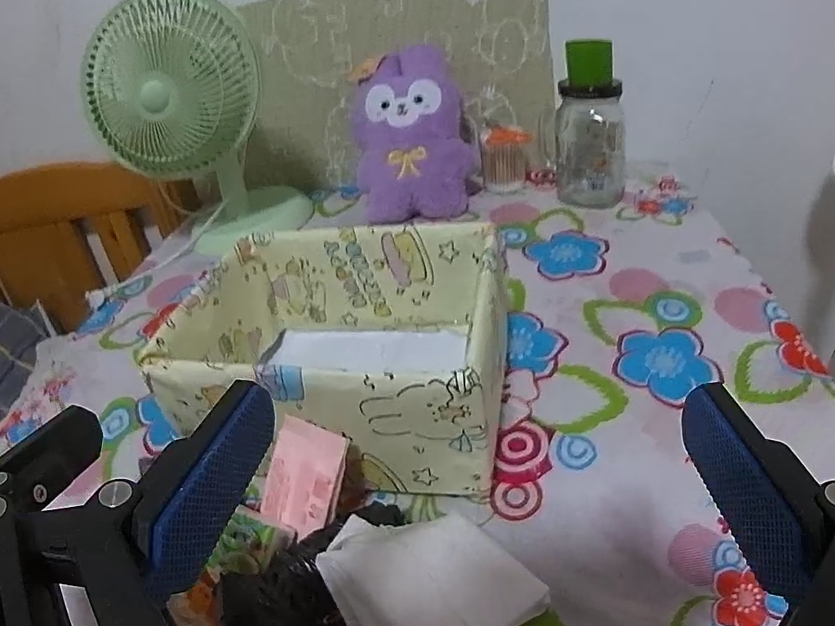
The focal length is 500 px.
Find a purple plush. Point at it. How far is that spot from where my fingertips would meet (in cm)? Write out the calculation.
Where the fingertips would meet: at (481, 383), depth ≈ 12.9 cm
Purple plush: at (410, 139), depth ≈ 55.9 cm
Ahead = object depth − fingertip depth = 55.9 − 12.9 = 43.0 cm
Right of the fingertips ≈ -7.7 cm
Down from the fingertips ≈ -15.6 cm
Total distance = √(ahead² + right² + down²) = √(43.0² + (-7.7)² + (-15.6)²) = 46.4 cm
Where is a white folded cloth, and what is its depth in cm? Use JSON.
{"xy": [433, 583], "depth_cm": 17.6}
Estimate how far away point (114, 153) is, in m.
0.46
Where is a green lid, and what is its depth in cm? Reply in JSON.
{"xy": [590, 64], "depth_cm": 50.4}
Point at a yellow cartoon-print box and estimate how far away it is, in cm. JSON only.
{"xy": [351, 339], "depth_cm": 38.3}
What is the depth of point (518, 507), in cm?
25.3
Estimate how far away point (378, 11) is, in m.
0.60
